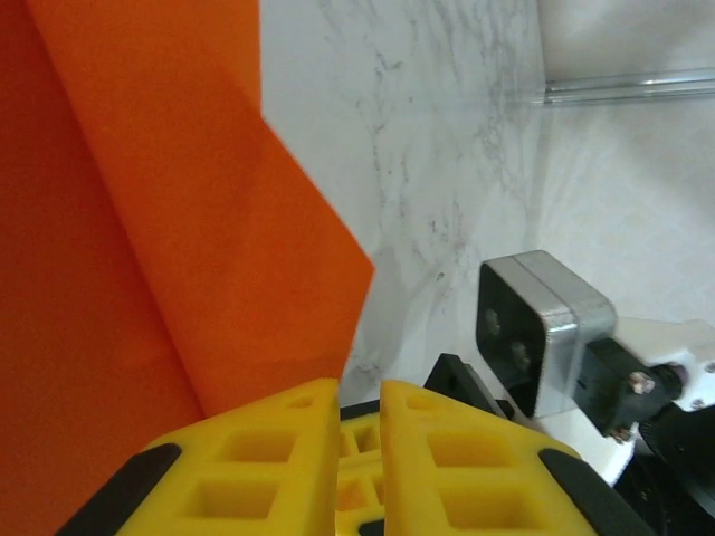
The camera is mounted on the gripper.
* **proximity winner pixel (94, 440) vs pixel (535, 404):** Pixel (94, 440)
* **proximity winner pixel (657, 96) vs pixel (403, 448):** Pixel (403, 448)
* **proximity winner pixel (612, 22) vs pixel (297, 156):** Pixel (297, 156)
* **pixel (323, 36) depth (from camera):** 6.1 inches
